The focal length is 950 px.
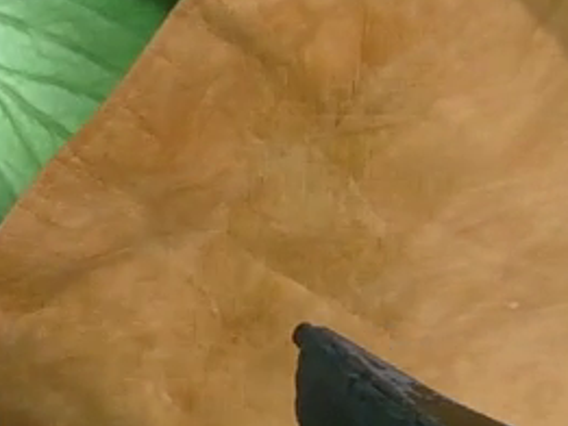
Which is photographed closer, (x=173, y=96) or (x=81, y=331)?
(x=173, y=96)

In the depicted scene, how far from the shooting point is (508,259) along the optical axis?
0.21 meters

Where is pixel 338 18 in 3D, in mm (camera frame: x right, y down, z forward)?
(10, -37, 186)

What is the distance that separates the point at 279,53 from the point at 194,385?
90mm

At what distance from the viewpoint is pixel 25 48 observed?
22.7cm

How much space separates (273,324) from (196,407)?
34 mm

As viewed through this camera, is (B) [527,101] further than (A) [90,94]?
No

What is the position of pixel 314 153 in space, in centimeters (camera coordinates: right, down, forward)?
(0.5, -1.2, 20.1)

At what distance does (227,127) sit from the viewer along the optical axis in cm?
19.8

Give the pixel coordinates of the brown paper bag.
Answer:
(442, 90)

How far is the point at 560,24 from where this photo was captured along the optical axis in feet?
0.62

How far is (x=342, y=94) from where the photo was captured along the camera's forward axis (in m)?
0.19

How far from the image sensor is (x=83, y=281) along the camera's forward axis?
21.5cm

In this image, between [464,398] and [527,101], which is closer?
[527,101]

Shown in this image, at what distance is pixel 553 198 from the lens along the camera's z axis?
20.7cm

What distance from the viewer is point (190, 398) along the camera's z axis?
0.24 m

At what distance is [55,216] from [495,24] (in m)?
0.10
